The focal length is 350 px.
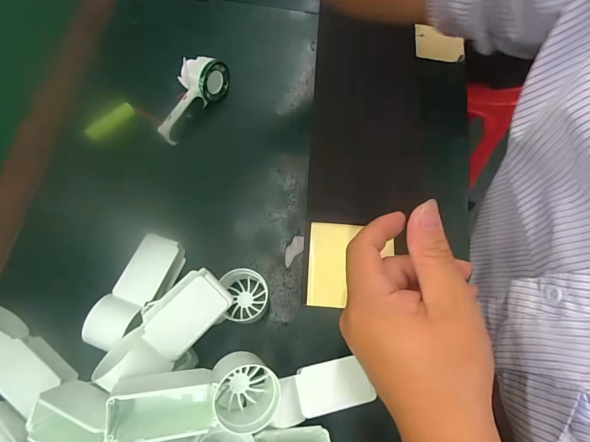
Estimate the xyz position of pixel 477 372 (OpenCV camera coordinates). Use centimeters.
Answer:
(9.0, 7.5, 17.2)

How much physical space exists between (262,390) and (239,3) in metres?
0.411

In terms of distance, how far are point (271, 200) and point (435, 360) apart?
0.674 ft

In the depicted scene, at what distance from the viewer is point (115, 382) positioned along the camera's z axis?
0.208m

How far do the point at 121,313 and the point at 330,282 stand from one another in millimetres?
165

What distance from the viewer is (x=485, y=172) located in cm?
89.8

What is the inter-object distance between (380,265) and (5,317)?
0.286 meters

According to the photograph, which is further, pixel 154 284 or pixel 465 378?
pixel 154 284

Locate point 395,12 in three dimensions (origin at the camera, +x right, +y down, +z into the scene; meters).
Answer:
(0.085, -0.176, 0.302)

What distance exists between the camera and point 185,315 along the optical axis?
0.232 meters

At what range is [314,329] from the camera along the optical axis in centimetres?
29.4

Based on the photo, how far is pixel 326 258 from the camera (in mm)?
317

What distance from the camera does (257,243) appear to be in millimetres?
317

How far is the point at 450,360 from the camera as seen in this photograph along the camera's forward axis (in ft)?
0.564

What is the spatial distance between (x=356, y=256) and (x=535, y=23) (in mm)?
209

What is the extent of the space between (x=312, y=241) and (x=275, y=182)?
0.068 m

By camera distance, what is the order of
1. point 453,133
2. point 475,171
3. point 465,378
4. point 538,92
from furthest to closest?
point 475,171 > point 453,133 > point 538,92 > point 465,378

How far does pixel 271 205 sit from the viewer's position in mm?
332

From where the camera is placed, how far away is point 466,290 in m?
0.184

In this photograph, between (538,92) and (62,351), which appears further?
(62,351)

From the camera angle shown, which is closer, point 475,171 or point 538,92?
point 538,92

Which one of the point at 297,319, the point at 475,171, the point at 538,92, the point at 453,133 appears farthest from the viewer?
the point at 475,171

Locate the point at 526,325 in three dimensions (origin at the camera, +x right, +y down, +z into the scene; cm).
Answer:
(15.2, 6.8, 22.9)
